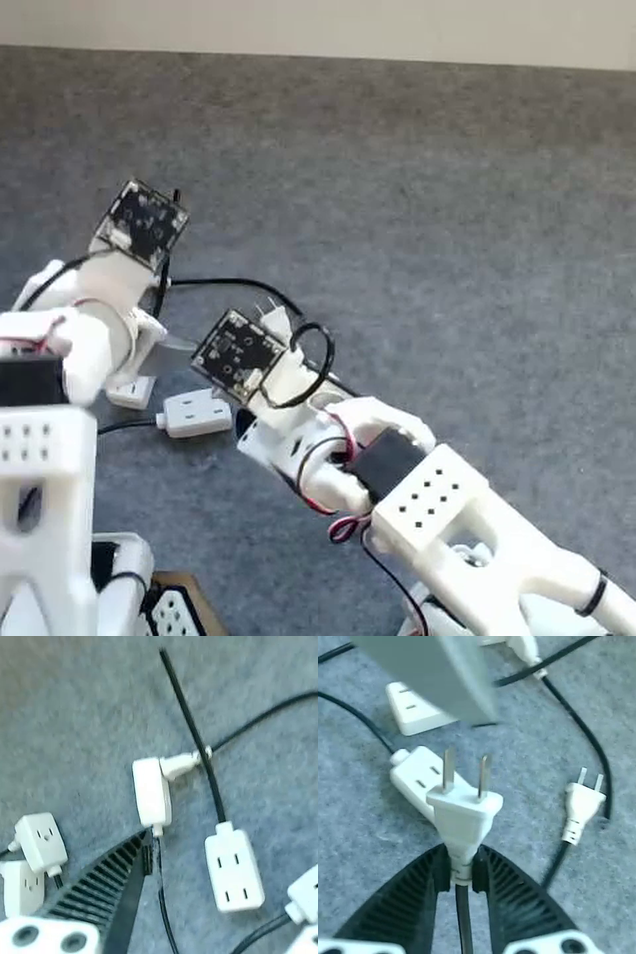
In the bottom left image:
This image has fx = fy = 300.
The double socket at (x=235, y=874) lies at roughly 207 mm from the camera.
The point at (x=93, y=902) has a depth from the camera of 91 mm.
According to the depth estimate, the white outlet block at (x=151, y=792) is 239 mm from the camera.
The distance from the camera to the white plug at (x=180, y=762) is 246 mm.
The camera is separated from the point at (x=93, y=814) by 296 mm.
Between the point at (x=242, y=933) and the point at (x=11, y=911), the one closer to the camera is the point at (x=242, y=933).
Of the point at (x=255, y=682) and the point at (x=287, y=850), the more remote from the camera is the point at (x=255, y=682).
